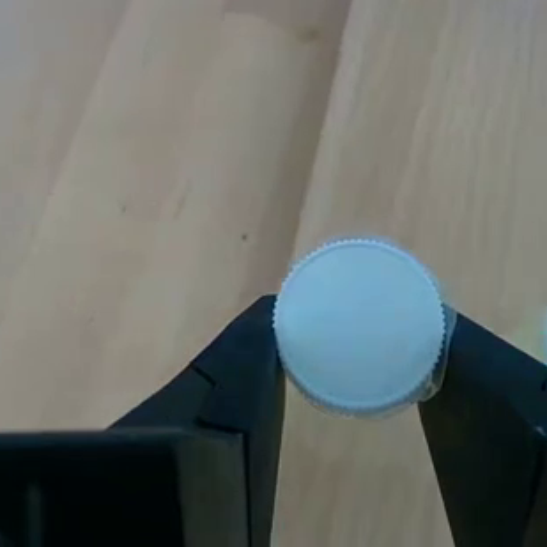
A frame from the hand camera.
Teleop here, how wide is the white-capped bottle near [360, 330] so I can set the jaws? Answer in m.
Just about 0.028 m.
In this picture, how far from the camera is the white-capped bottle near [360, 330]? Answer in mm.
It's roughly 90 mm from the lens.
